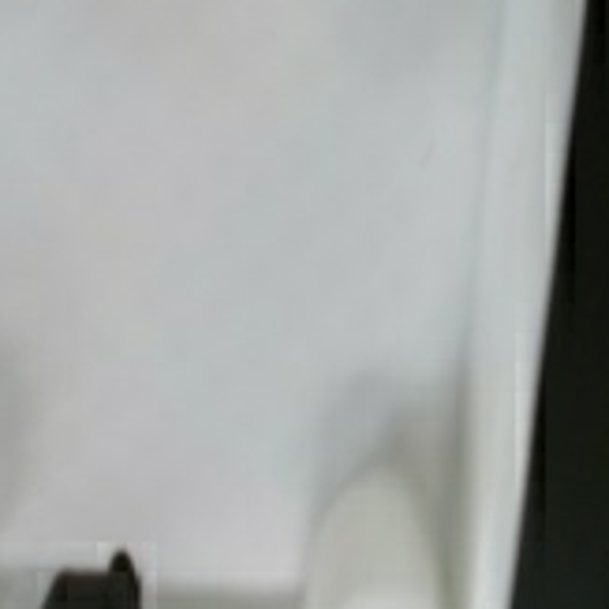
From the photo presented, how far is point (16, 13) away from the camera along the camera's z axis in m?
0.127

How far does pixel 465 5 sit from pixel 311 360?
0.057 m

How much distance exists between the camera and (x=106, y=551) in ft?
0.498

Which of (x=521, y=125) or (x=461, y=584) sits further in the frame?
(x=461, y=584)

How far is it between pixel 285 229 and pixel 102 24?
0.045 metres

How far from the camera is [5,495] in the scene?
14.8cm

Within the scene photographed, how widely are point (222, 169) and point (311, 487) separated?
0.050 m

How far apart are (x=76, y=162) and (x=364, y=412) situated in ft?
0.240

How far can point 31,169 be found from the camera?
0.438 ft

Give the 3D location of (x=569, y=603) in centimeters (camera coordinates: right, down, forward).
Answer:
(7.1, 4.5, 15.5)

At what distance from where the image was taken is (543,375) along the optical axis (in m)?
0.142

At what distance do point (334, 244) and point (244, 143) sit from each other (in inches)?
0.94

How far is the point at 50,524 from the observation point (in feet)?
0.491

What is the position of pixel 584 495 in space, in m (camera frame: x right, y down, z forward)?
(0.072, 0.028, 0.148)

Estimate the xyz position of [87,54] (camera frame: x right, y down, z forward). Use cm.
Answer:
(-4.6, -3.0, 12.9)

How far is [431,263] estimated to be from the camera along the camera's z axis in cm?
13.7

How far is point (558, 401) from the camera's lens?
0.471 ft

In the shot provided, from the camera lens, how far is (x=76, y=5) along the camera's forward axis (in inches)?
4.99

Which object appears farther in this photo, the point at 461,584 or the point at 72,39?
the point at 461,584

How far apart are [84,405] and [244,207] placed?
0.047m
